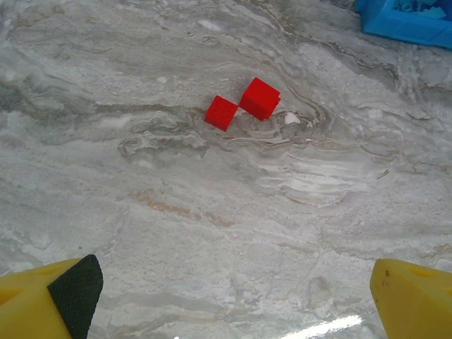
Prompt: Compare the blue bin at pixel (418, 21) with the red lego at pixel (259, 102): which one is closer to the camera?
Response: The red lego.

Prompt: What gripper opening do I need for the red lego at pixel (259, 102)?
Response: 0.042 m.

